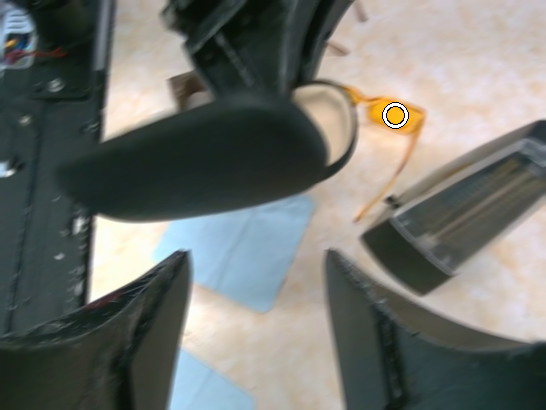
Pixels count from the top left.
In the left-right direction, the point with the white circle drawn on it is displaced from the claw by 161 mm right.
